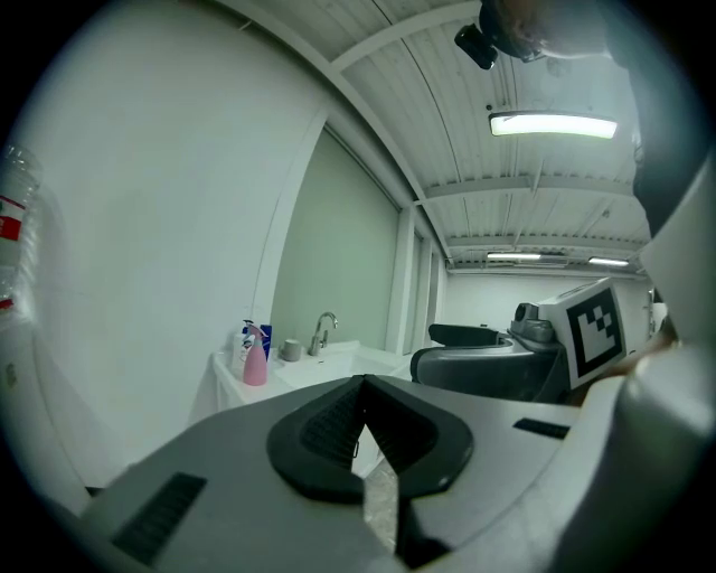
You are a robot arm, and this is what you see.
What is the distance between the camera and the pink spray bottle? [m] Roughly is fine. (Use not visible if it's out of view.)
Approximately 0.5 m.

Who's farther from the camera here, point (x=399, y=186) or point (x=256, y=193)?
That's point (x=399, y=186).

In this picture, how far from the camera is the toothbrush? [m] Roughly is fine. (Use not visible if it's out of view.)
not visible

